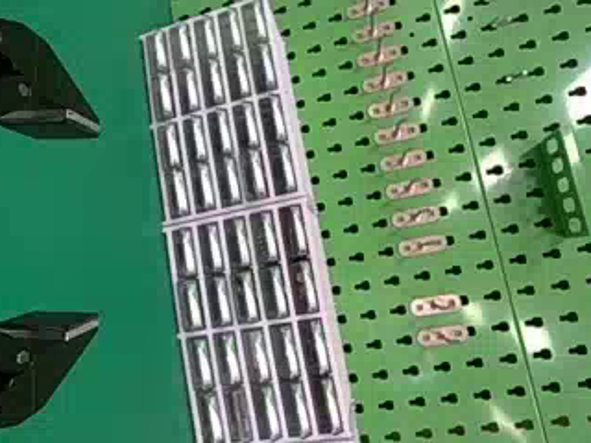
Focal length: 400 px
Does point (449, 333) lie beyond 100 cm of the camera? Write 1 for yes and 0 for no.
0
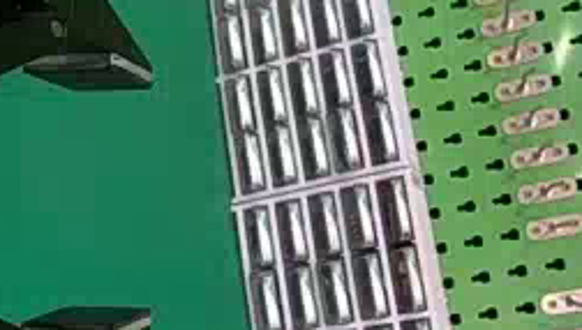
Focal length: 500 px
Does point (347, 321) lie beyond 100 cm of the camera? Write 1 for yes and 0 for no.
0
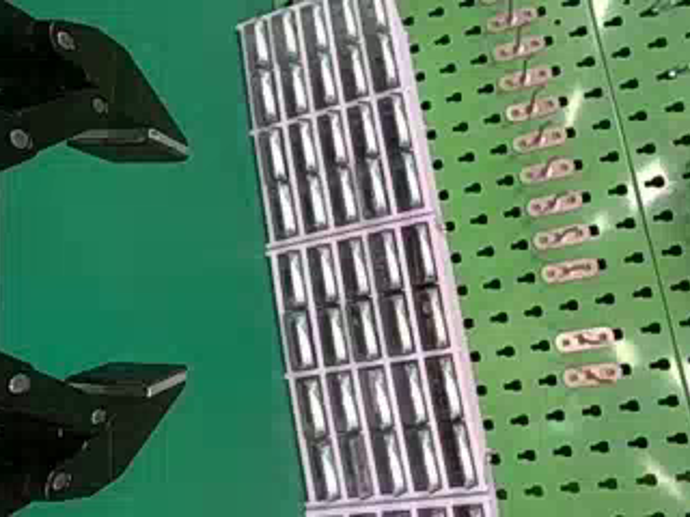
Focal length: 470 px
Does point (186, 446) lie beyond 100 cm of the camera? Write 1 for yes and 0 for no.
0
